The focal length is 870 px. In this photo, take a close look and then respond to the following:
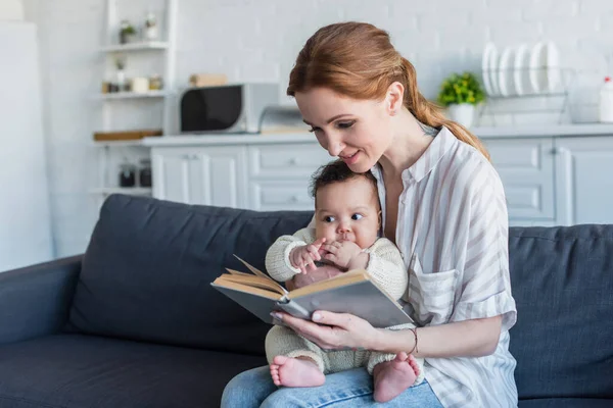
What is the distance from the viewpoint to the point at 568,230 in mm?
1993

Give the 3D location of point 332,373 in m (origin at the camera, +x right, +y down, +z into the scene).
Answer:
(0.05, 0.32, 1.61)

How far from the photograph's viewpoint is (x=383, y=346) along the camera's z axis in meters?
1.50

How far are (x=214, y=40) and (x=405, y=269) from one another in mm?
3823

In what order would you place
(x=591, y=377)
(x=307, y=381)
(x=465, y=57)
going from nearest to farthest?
(x=307, y=381), (x=591, y=377), (x=465, y=57)

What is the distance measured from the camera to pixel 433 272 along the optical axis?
5.29 feet

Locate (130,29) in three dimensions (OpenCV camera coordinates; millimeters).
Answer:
(-1092, -1086, 5363)

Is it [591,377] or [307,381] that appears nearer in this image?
[307,381]

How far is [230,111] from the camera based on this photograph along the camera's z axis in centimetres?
471

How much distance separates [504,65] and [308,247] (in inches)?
109

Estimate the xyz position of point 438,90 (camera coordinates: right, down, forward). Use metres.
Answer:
(0.70, -0.60, 4.59)

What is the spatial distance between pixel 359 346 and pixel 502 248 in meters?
0.31

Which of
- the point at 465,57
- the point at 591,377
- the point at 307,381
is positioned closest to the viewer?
the point at 307,381

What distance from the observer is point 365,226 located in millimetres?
1755

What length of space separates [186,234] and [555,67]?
2.39 metres

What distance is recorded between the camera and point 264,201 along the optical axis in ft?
15.0

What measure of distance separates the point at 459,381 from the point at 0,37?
4589mm

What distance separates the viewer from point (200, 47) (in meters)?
5.29

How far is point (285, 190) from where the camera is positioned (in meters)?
4.49

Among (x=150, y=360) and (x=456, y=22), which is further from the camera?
(x=456, y=22)

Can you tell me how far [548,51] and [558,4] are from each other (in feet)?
1.03

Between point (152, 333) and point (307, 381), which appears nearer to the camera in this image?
point (307, 381)

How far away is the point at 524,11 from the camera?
14.3 feet
